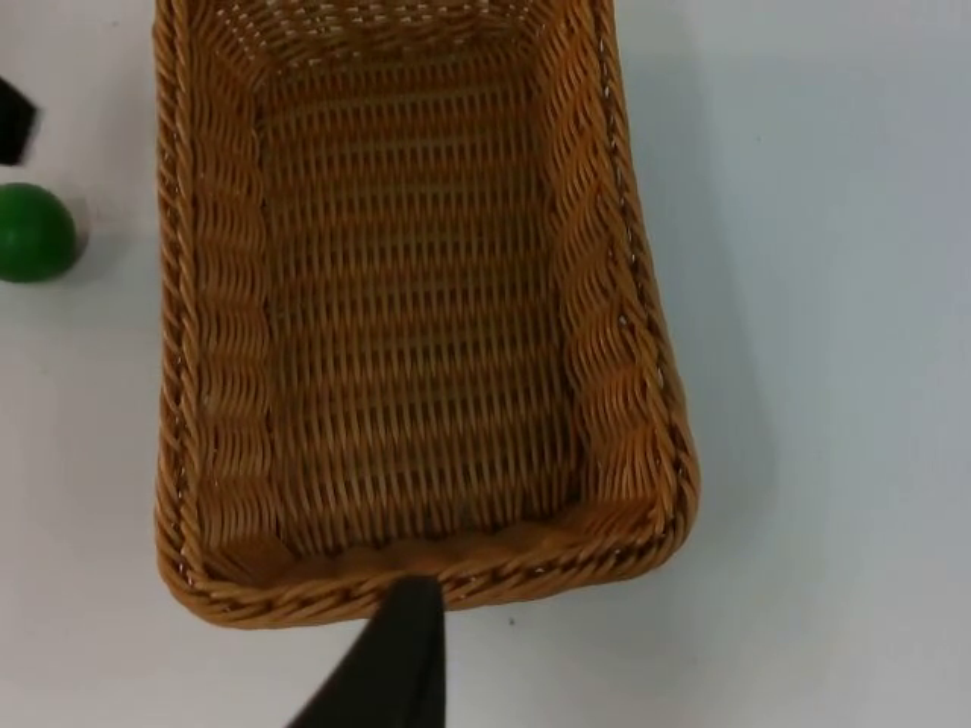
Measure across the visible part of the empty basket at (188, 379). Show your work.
Actual span ≈ 18.7 cm
Opposite edges: (163, 314), (660, 312)
Span in pixels = √((660 − 163)² + (314 − 312)²) = 497 px
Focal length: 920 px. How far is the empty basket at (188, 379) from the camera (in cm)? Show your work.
Depth = focal length × actual span / span in pixels = 920 × 18.7 / 497 = 34.6 cm
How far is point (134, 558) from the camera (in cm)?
38.9
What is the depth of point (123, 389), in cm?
41.3
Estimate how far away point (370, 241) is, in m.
0.43
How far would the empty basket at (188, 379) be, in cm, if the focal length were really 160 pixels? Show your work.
Depth = focal length × actual span / span in pixels = 160 × 18.7 / 497 = 6.0 cm
